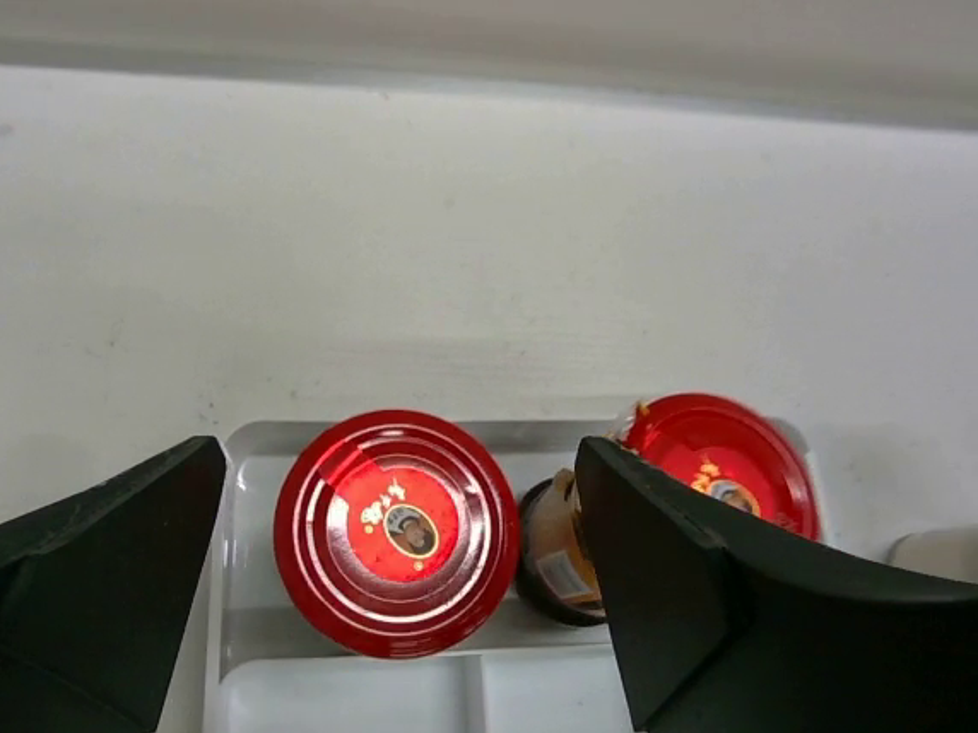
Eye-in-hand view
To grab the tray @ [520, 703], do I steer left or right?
Right
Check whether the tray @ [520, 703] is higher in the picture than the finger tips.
No
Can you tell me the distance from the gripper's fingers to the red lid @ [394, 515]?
34 mm
